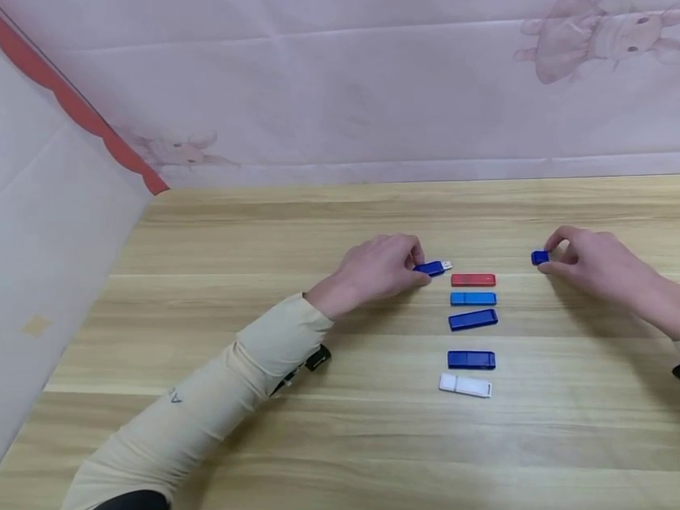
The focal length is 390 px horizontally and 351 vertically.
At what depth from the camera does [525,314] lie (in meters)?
0.43

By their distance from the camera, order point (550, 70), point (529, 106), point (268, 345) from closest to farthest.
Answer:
point (268, 345) < point (550, 70) < point (529, 106)

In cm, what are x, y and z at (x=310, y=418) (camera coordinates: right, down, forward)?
(-3.0, 19.4, 43.7)

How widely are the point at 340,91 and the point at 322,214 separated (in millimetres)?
193

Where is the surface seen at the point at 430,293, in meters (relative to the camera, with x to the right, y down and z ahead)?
(0.113, 0.054, 0.478)

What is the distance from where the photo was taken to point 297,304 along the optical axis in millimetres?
379

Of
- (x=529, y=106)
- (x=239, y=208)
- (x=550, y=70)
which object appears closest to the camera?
(x=550, y=70)

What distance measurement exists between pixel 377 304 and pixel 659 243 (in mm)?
378

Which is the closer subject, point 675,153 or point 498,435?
point 498,435

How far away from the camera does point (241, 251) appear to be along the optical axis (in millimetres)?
601

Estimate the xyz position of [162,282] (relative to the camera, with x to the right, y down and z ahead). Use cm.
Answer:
(-23.9, 4.1, 58.7)

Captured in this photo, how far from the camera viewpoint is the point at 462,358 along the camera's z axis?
426 mm

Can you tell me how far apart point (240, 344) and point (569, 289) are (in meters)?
0.36

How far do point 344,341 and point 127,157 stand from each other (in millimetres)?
458

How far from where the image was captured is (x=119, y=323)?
1.869 feet

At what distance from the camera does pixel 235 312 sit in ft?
1.76

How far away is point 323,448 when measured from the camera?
16.38 inches

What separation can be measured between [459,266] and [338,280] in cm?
18.0

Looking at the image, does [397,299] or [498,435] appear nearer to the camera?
[498,435]

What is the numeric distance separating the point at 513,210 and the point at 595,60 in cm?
22.5

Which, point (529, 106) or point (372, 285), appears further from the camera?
point (529, 106)

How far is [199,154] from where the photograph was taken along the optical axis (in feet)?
2.03

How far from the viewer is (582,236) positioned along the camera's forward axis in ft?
1.25
